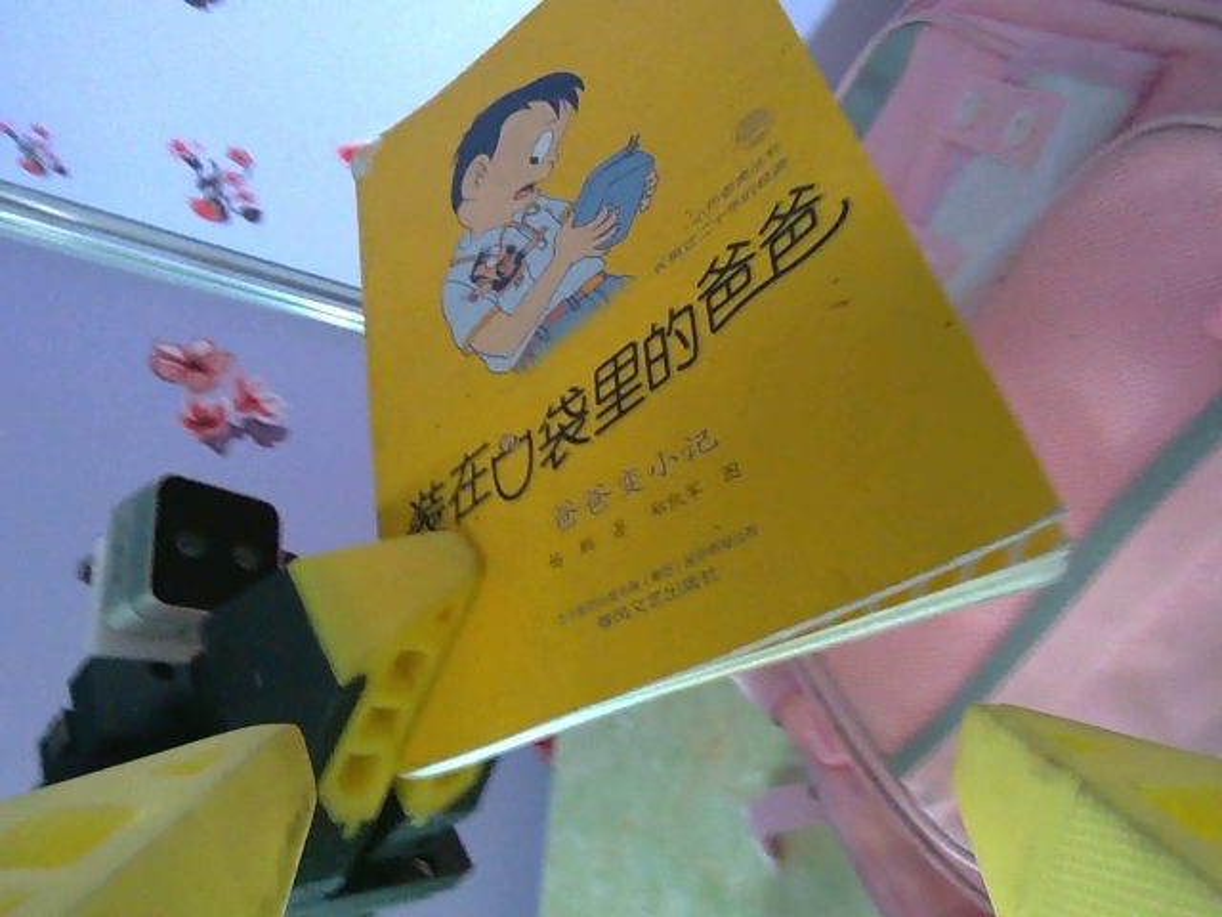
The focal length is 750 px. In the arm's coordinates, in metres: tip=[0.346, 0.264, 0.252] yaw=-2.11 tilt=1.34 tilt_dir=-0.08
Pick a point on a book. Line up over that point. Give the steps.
Book: at (722, 447)
Spot straight below the gripper: right of the image
Gap right in the image ≈ -0.004 m
Gap up in the image ≈ 0.057 m
Image right, in the arm's axes = (cos(yaw), sin(yaw)) = (cos(-2.11), sin(-2.11)) = (-0.513, -0.858)
Image up, in the arm's axes = (-sin(yaw), cos(yaw)) = (0.858, -0.513)
Move = gap right × image right + gap up × image up = -0.004 × (-0.513, -0.858) + 0.057 × (0.858, -0.513) = (0.051, -0.026) m
Goal = tip + move = (0.346, 0.264) + (0.051, -0.026) = (0.397, 0.238) m
Length of the move = √(0.051² + (-0.026)²) = 0.057 m
Lined up to begin with (within 0.02 m)? 0.057 ≥ 0.02, so no
